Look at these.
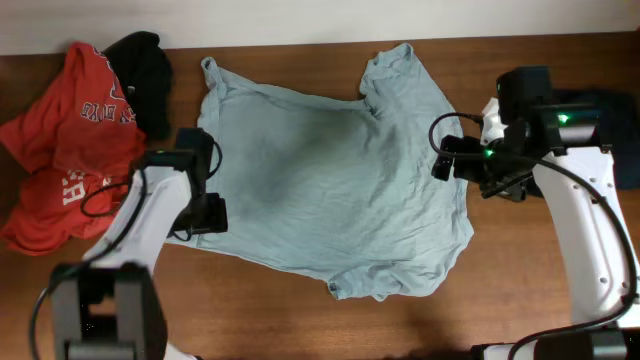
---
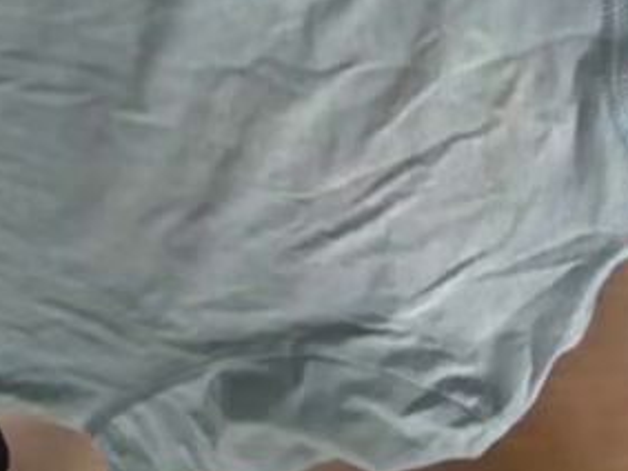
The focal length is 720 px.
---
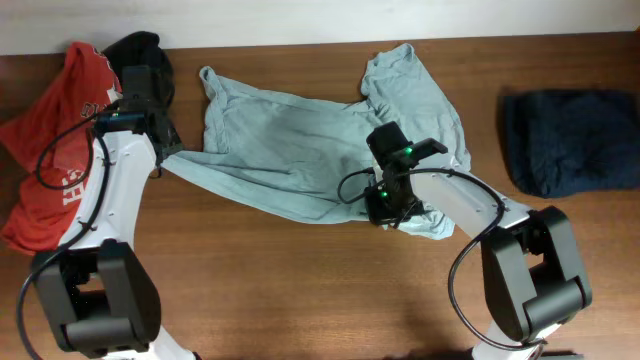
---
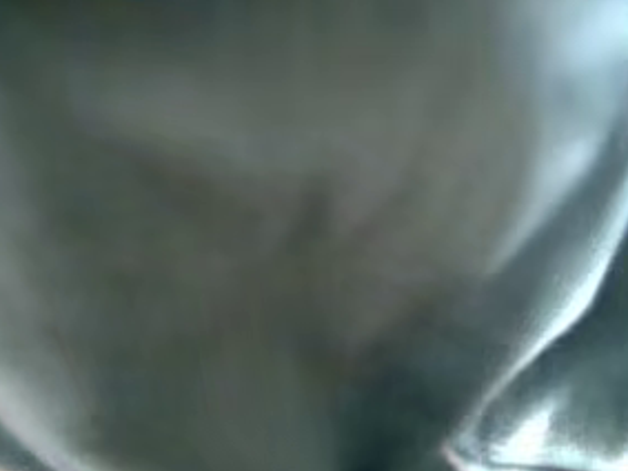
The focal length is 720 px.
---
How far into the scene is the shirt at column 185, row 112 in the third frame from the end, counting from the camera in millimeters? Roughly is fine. 306 millimeters
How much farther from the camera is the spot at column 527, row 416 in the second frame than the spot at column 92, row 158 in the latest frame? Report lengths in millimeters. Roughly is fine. 212 millimeters
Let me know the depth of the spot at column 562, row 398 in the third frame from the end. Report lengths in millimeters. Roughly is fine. 312 millimeters
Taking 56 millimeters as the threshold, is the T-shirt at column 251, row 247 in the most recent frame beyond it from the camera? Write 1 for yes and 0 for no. 1
